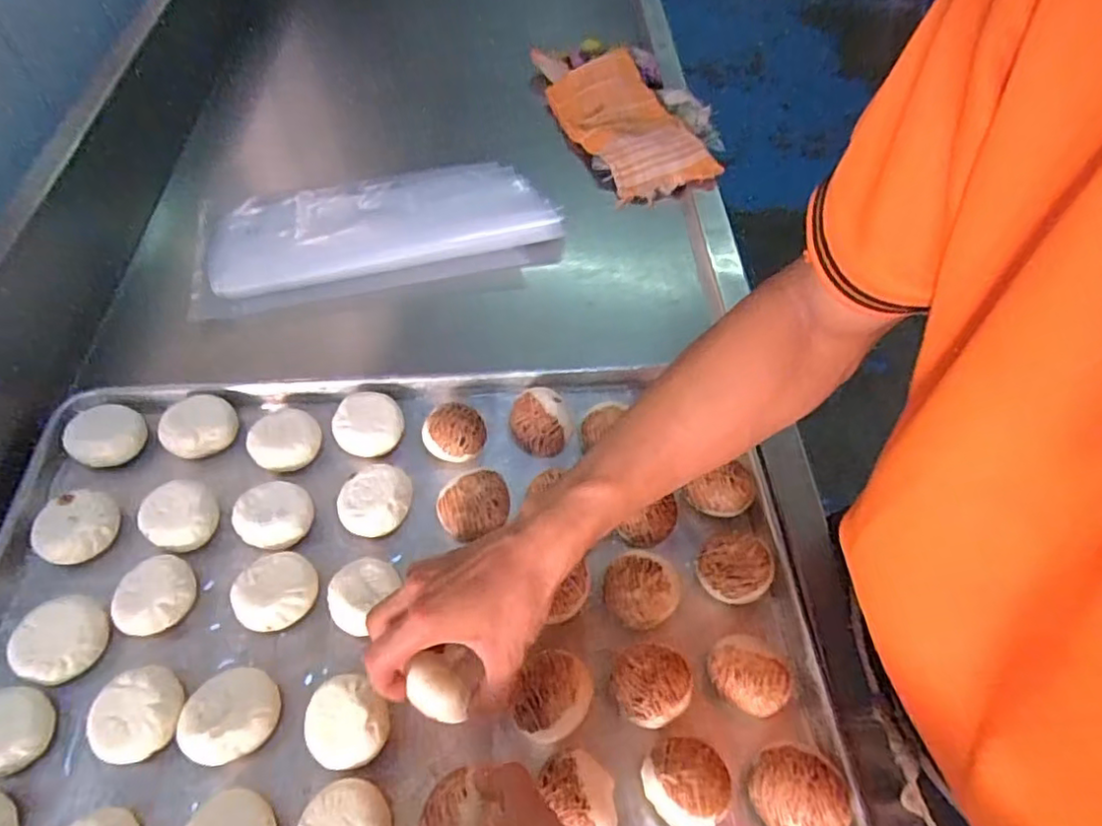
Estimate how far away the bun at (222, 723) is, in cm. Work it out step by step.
Edge pixels: (178, 717), (280, 717)
Physical span ≈ 6.8 cm
Span in pixels = 280 - 178 = 102 px
Focal length ≈ 630 px
Distance from the camera = focal length × physical span / span in pixels = 630 × 6.8 / 102 = 42.0 cm
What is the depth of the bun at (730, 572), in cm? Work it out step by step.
Edge pixels: (695, 568), (775, 568)
Physical span ≈ 6.2 cm
Span in pixels = 775 - 695 = 80 px
Distance from the camera = focal length × physical span / span in pixels = 630 × 6.2 / 80 = 48.8 cm
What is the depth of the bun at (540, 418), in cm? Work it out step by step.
Edge pixels: (540, 386), (540, 458)
Physical span ≈ 6.3 cm
Span in pixels = 458 - 386 = 72 px
Distance from the camera = focal length × physical span / span in pixels = 630 × 6.3 / 72 = 55.1 cm
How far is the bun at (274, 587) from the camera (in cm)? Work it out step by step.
Edge pixels: (230, 592), (318, 592)
Physical span ≈ 6.6 cm
Span in pixels = 318 - 230 = 88 px
Distance from the camera = focal length × physical span / span in pixels = 630 × 6.6 / 88 = 47.2 cm
